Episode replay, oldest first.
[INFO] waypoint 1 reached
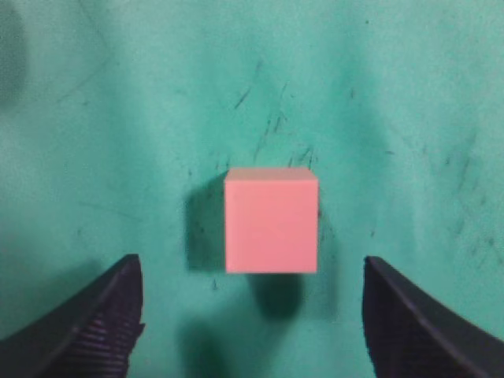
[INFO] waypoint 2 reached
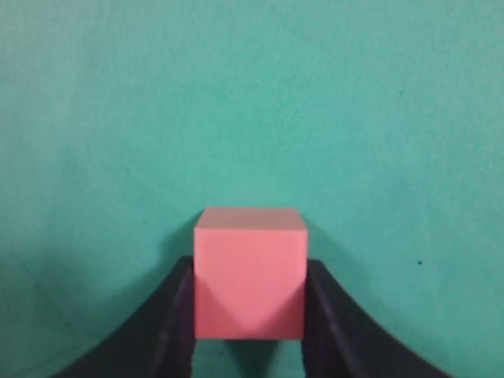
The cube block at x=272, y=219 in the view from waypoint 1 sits 12.3 centimeters from the camera.
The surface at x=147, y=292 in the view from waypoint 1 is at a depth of 15.7 centimeters.
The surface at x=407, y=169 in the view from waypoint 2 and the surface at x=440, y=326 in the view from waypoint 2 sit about 6.0 centimeters from each other.
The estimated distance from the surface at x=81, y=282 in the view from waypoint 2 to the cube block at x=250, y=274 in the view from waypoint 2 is 6.6 centimeters.
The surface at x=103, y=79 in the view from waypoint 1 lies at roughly 14.8 centimeters from the camera.
